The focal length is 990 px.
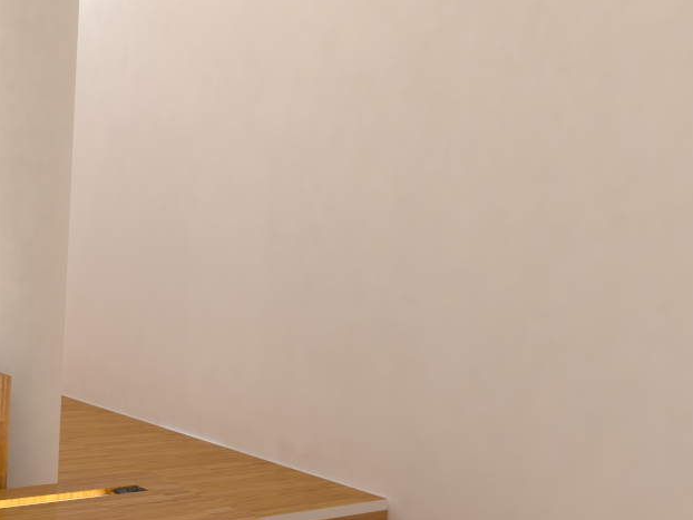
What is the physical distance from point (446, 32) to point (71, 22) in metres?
1.57

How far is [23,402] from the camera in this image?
3.78m

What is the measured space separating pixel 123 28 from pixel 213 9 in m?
1.12

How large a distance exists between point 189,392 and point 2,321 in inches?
84.2

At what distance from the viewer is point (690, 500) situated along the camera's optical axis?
3.33m

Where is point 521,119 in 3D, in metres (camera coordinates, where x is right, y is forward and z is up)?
(0.70, 3.96, 0.56)

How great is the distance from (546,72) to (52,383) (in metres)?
2.29

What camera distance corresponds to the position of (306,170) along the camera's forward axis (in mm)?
5007

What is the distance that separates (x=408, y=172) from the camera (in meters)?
4.44

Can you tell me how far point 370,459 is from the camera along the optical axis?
455 cm

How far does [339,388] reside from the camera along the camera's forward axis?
4.74m

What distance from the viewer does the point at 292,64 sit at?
5139mm

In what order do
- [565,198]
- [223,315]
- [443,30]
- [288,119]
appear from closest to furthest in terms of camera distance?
[565,198], [443,30], [288,119], [223,315]

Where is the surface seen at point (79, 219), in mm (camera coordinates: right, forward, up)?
(-1903, 6998, 286)

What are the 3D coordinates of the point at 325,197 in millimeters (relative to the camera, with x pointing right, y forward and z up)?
(-103, 4884, 307)

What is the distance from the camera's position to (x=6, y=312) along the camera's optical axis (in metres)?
3.75

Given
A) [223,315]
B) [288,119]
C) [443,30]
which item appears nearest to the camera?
[443,30]

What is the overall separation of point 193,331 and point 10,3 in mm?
2487

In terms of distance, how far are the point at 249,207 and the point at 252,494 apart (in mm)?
1682

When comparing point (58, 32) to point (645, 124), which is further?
point (58, 32)

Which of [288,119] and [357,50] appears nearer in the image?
[357,50]

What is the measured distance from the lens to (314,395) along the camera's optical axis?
489 centimetres

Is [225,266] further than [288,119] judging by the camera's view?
Yes
